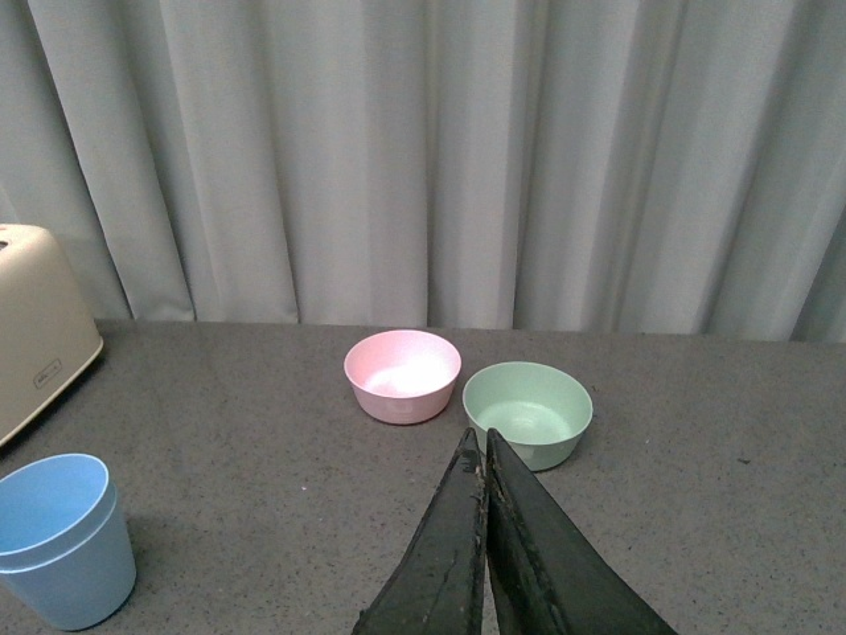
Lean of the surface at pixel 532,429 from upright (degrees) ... 86
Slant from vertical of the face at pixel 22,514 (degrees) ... 30
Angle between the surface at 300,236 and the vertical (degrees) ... 1
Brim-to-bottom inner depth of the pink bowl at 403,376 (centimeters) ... 4.5
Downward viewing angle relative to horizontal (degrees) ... 30
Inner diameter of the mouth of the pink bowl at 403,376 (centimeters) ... 11.4
